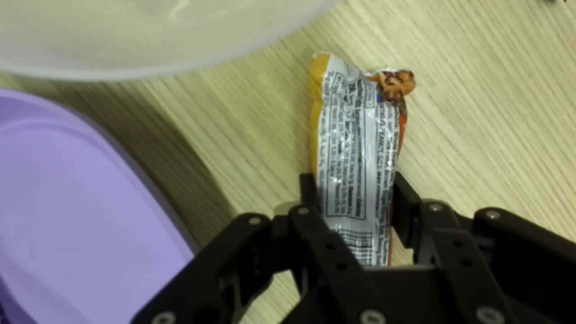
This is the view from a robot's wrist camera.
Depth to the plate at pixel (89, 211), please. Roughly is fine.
around 18 centimetres
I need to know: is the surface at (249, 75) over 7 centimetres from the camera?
yes
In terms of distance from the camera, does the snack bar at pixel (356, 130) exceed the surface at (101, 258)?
no
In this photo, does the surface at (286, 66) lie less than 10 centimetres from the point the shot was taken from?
no
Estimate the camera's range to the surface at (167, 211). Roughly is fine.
around 15 centimetres
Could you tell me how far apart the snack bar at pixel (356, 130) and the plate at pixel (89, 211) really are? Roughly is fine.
around 15 centimetres
